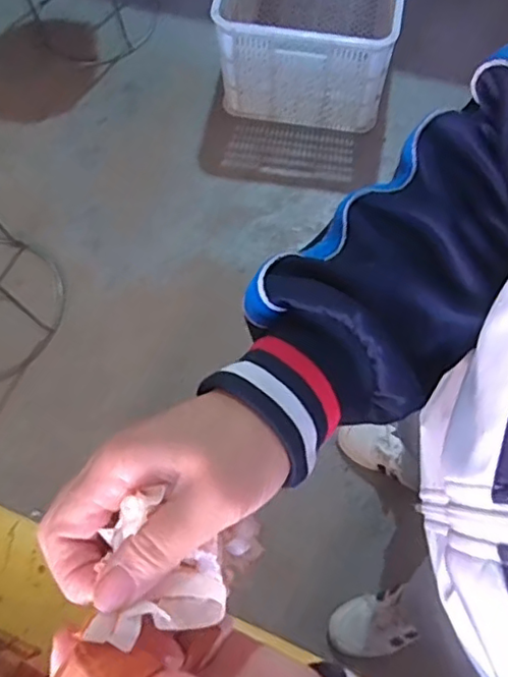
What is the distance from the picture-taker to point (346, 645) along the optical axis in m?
1.14

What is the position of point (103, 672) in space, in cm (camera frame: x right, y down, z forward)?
(-5.1, 11.2, 22.8)

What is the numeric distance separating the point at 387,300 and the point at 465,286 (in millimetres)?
47

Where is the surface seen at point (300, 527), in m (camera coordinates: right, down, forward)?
(0.095, 0.373, 1.291)

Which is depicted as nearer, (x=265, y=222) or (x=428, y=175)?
(x=428, y=175)

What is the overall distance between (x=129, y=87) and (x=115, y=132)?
0.23 metres

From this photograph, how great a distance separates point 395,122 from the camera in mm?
1468

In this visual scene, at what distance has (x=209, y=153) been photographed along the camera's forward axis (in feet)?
4.93

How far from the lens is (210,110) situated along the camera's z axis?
4.925 ft

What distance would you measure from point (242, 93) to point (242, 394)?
4.392 feet

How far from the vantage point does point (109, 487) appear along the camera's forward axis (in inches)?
9.80

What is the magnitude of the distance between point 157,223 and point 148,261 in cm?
9.6

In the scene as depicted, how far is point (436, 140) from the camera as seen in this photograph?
0.32m

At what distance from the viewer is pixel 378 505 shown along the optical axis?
128.7cm

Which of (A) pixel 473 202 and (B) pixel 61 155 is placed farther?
(B) pixel 61 155

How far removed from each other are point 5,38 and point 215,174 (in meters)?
0.65

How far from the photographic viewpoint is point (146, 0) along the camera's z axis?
1.70 metres

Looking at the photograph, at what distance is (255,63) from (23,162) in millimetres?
588

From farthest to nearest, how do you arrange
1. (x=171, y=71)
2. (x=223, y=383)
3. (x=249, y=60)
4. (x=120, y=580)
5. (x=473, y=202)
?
1. (x=171, y=71)
2. (x=249, y=60)
3. (x=473, y=202)
4. (x=223, y=383)
5. (x=120, y=580)

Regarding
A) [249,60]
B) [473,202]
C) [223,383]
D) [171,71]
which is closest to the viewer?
[223,383]

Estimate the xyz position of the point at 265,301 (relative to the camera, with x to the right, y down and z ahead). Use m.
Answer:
(0.006, -0.018, 0.296)

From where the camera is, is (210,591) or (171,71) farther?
(171,71)

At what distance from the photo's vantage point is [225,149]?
151.6 centimetres
